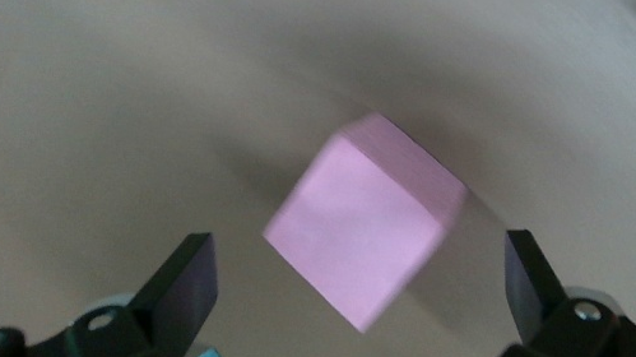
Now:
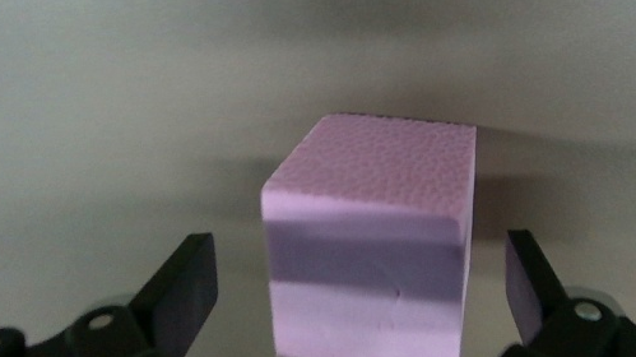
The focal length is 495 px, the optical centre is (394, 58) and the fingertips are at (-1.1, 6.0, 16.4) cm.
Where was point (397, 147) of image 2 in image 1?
[415, 162]
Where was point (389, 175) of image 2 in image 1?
[408, 174]
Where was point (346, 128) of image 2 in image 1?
[387, 128]
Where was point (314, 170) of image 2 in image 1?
[366, 141]
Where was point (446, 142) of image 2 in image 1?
[445, 180]
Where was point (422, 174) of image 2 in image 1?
[427, 187]
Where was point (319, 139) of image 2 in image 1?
[371, 122]
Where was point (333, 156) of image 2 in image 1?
[378, 140]
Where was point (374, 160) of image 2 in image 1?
[401, 160]
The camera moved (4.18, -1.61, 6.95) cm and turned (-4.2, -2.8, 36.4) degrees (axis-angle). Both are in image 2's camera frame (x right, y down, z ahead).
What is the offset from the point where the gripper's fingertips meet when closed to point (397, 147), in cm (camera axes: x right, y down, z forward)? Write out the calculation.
In image 1: (415, 162)
Lens distortion: small
With the camera's turn undone = (415, 162) rotated by (4.2, 2.8, -36.4) degrees = (484, 88)
Shift in x = 484 - 397 = 87 px
Pixels from centre = 484 - 394 = 90 px
Depth = (focal length * move right - pixels from centre * move ahead) / shift = (495 * 4.18 - 90 * 6.95) / 87 = (2069.1 - 625.5) / 87 = 1443.6 / 87 = 16.6 cm
Right of the camera = (x - centre x) * depth / focal length = (397 - 394) * 16.6 / 495 = 0.1 cm
Down from the camera = (y - centre y) * depth / focal length = (147 - 58) * 16.6 / 495 = 3.0 cm
Offset = (right, down, depth) - fingertips = (0.1, 3.0, 16.6) - (-1.1, 6.0, 16.4) = (1.2, -3.0, 0.2) cm
Would the fingertips close on that exact spot? no
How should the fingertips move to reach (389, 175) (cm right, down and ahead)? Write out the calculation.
In image 1: (408, 174)
Lens distortion: small
With the camera's turn undone = (408, 174) rotated by (4.2, 2.8, -36.4) degrees = (485, 101)
Shift in x = 485 - 389 = 96 px
Pixels from centre = 485 - 394 = 91 px
Depth = (focal length * move right - pixels from centre * move ahead) / shift = (495 * 4.18 - 91 * 6.95) / 96 = (2069.1 - 632.45) / 96 = 1436.65 / 96 = 15.0 cm
Right of the camera = (x - centre x) * depth / focal length = (389 - 394) * 15.0 / 495 = -0.2 cm
Down from the camera = (y - centre y) * depth / focal length = (175 - 58) * 15.0 / 495 = 3.5 cm
Offset = (right, down, depth) - fingertips = (-0.2, 3.5, 15.0) - (-1.1, 6.0, 16.4) = (0.9, -2.5, -1.4) cm
Would the fingertips close on that exact spot? no
